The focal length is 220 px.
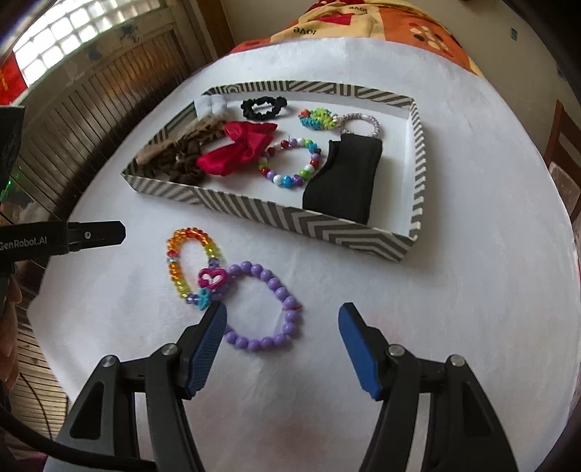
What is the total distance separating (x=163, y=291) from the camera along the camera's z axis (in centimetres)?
17.9

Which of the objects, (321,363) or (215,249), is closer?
(321,363)

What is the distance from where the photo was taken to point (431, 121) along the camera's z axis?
0.227m

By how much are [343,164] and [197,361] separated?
168mm

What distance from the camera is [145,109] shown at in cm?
46.5

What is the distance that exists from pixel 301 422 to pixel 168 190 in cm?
23.6

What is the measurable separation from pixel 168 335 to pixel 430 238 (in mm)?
236

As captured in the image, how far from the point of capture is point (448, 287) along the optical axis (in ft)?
0.449

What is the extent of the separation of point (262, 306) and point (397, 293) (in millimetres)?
100

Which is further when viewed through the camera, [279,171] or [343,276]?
[279,171]

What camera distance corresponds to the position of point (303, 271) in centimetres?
16.6

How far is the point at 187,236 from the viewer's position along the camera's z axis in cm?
19.7

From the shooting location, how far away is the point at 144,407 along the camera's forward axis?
13.1 centimetres

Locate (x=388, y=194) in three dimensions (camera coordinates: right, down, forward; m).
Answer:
(0.099, -0.050, 0.183)

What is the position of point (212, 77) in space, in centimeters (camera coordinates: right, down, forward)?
(-15.7, -39.4, 38.3)

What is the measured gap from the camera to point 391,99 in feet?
0.716

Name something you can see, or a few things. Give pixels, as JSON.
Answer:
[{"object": "silver ring bracelet", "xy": [360, 125]}]

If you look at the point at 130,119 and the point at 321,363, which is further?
the point at 130,119
